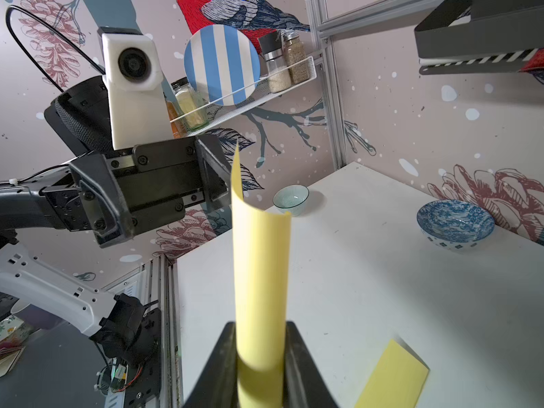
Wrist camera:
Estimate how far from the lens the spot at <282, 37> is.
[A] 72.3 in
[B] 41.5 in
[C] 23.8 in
[C]
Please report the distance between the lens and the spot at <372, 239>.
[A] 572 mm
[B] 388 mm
[A]
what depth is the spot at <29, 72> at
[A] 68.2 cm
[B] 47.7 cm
[B]
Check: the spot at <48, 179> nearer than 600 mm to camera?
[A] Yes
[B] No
[A]
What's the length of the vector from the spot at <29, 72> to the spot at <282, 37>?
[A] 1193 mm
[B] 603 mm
[B]
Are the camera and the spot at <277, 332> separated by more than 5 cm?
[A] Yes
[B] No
[A]
